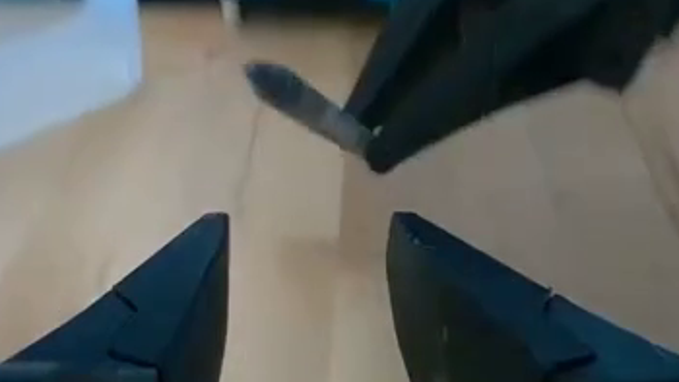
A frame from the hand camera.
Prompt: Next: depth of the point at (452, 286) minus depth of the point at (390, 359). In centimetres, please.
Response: -15.5 cm.

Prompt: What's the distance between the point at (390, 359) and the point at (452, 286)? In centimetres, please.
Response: 16.3 cm.

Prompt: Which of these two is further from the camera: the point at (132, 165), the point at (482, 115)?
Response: The point at (132, 165).

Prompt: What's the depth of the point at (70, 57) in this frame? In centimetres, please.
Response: 29.4 cm.

